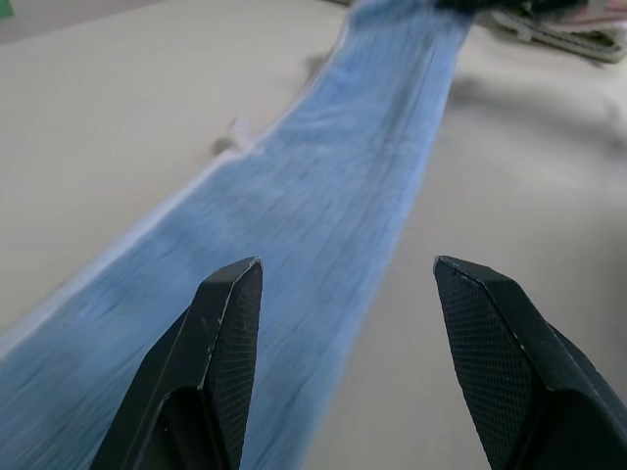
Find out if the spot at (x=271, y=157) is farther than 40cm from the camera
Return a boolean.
False
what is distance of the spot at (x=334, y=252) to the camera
18.3cm.
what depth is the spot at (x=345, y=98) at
28.8cm.
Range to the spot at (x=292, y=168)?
23.1cm.
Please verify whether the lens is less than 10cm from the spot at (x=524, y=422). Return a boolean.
True
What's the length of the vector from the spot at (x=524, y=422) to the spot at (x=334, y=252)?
12.6cm.
